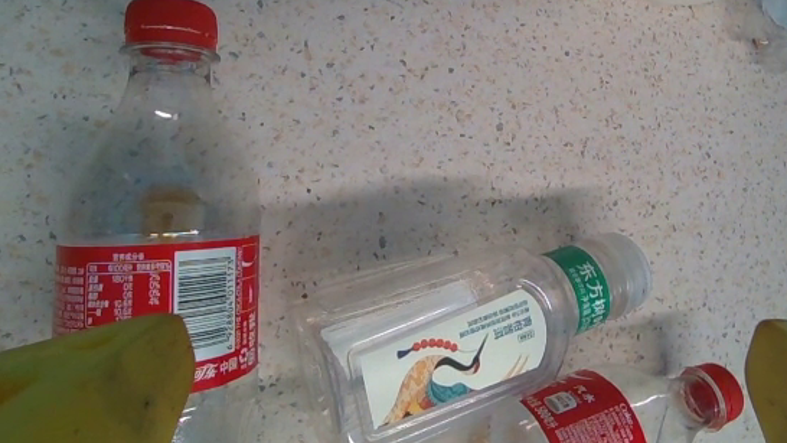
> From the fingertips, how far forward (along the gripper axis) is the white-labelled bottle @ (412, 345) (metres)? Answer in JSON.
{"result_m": 0.077}
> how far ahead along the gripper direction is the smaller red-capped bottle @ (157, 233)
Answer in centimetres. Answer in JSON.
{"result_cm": 6.9}
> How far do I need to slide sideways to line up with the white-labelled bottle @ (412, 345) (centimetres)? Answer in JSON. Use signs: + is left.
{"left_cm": 1.9}
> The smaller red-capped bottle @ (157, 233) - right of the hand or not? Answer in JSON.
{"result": false}
